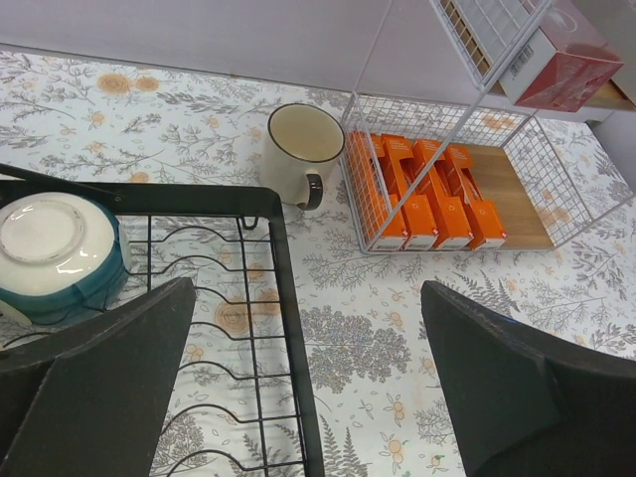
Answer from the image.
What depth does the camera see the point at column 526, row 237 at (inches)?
Maybe 21.4 inches.
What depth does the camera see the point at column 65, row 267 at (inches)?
Maybe 11.5 inches.
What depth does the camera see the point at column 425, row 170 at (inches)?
Maybe 13.7 inches.
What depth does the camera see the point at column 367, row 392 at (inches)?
Maybe 15.3 inches.
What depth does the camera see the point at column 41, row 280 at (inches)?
Maybe 11.2 inches.
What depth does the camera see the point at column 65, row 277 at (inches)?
Maybe 11.4 inches.
